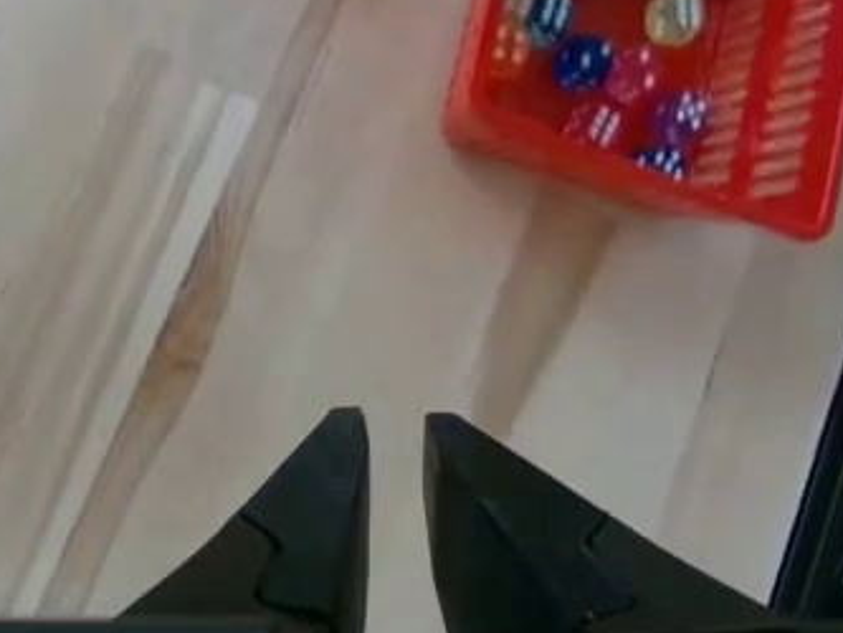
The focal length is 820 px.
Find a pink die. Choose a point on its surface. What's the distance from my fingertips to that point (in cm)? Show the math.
Where the fingertips would meet: at (390, 453), depth ≈ 11.0 cm
Pink die: at (639, 72), depth ≈ 26.5 cm
Forward = object depth - fingertip depth = 26.5 - 11.0 = 15.5 cm
Right of the fingertips ≈ 9.5 cm
Down from the fingertips ≈ -9.6 cm
Total distance = sqrt(forward^2 + right^2 + down^2) = sqrt(15.5^2 + 9.5^2 + (-9.6)^2) = 20.6 cm
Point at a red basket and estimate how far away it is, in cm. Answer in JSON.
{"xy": [778, 54], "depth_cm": 25.8}
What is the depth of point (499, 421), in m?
0.27
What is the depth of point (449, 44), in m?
0.27
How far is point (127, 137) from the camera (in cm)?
24.4
